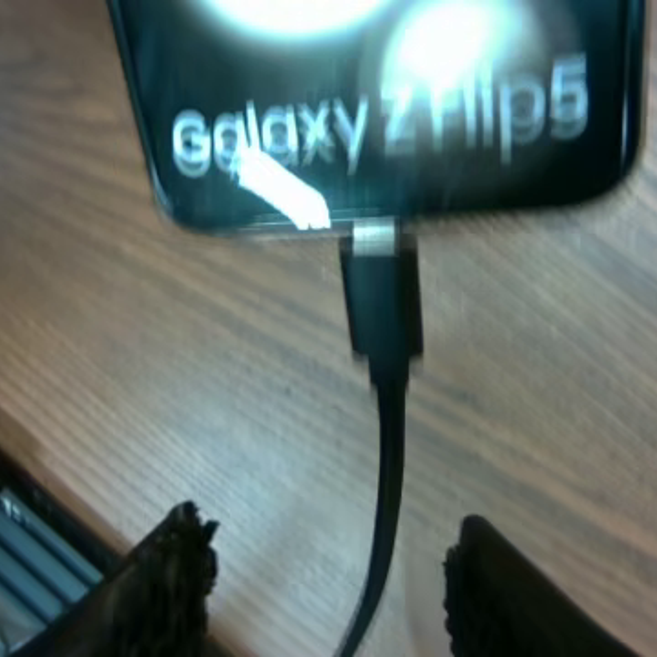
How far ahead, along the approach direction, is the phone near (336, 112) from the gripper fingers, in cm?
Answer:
0.9cm
